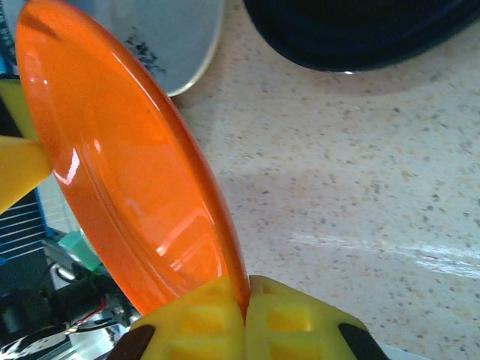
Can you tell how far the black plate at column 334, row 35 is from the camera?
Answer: Depth: 150 millimeters.
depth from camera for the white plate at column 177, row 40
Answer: 242 millimeters, roughly.
